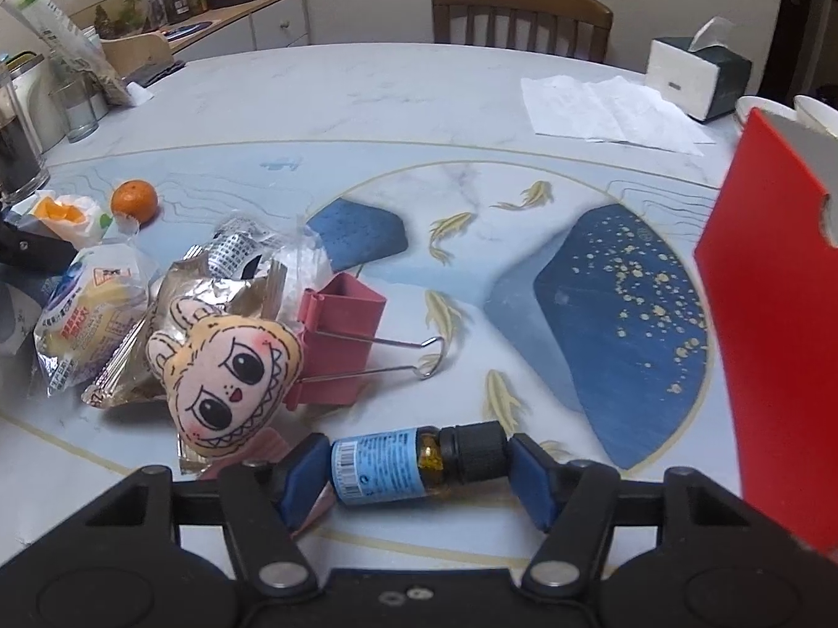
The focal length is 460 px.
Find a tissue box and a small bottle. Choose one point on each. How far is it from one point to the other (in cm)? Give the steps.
Tissue box: at (703, 82), depth: about 36.5 cm
Small bottle: at (408, 463), depth: about 13.6 cm
Gap across the image: about 43.1 cm
Depth gap = 36.5 - 13.6 = 22.9 cm
Distance = sqrt(gap across the image^2 + depth gap^2) = sqrt(43.1^2 + 22.9^2) = 48.8 cm
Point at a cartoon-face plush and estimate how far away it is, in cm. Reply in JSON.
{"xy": [226, 380], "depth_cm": 13.9}
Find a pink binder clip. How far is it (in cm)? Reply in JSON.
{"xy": [339, 316], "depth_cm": 16.9}
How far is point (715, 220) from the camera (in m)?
0.226
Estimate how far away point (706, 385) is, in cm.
19.8
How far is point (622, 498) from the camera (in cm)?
8.5
